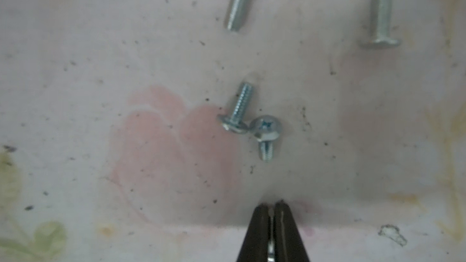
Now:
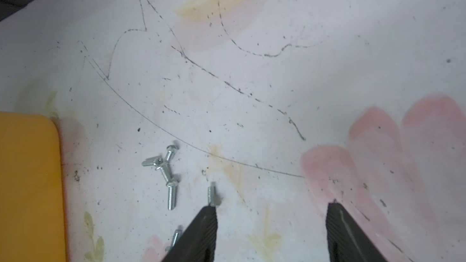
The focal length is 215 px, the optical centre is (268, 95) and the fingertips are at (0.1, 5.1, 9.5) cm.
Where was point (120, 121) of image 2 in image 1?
out of view
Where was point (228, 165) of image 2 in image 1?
out of view
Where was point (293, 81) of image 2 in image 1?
out of view
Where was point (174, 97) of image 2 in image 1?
out of view
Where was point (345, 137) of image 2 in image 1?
out of view
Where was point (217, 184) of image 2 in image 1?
out of view
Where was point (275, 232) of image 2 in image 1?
out of view
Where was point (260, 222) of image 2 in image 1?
[461, 90]
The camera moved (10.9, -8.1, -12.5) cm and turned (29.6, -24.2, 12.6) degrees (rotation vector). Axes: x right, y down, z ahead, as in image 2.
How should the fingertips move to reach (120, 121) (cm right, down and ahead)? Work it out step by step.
In image 1: out of view, so can't triangulate
Estimated depth ≈ 23.8 cm
Right of the camera = (x - centre x) * depth / focal length = (120 - 268) * 23.8 / 215 = -16.4 cm
Down from the camera = (y - centre y) * depth / focal length = (121 - 95) * 23.8 / 215 = 2.9 cm
Offset = (right, down, depth) - fingertips = (-16.4, 2.9, 23.8) - (0.1, 5.1, 9.5) = (-16.5, -2.2, 14.3) cm
Between the fingers? no
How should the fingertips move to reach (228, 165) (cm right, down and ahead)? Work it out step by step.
In image 1: out of view, so can't triangulate
Estimated depth ≈ 18.1 cm
Right of the camera ≈ -3.4 cm
Down from the camera ≈ 5.5 cm
Offset = (right, down, depth) - fingertips = (-3.4, 5.5, 18.1) - (0.1, 5.1, 9.5) = (-3.5, 0.4, 8.6) cm
Between the fingers? no
